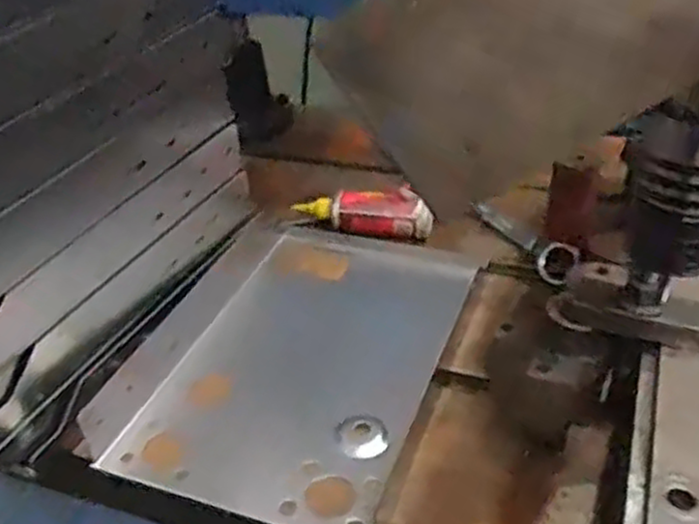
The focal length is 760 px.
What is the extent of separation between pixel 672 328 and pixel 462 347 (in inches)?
6.97

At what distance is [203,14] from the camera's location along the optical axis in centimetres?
56.1

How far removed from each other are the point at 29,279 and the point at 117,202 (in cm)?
9.0

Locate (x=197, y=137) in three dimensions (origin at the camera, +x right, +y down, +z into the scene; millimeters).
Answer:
(-117, -96, 583)

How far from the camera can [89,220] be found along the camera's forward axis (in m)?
0.505

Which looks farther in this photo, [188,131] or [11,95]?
[188,131]

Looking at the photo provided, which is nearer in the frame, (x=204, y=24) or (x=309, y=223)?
(x=204, y=24)

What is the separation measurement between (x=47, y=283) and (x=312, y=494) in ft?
0.710

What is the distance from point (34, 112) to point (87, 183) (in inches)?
2.48

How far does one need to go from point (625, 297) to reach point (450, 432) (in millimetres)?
148

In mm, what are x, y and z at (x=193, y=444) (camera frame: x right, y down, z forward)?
(-115, 135, 558)

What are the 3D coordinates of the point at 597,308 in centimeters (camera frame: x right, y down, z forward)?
(15.6, 3.0, 48.0)

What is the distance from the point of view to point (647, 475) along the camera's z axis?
15.60 inches

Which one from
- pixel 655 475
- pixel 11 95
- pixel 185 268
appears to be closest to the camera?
pixel 655 475

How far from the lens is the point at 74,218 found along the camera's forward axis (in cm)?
49.3

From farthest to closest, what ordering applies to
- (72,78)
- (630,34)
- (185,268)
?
1. (185,268)
2. (72,78)
3. (630,34)

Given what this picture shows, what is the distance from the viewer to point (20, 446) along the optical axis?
19.30 inches

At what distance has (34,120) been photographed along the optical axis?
454mm

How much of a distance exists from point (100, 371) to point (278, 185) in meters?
0.305

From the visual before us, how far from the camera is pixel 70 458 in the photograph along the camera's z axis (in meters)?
0.523

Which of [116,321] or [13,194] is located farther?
[116,321]

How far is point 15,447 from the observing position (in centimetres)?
48.8

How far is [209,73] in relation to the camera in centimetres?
58.0
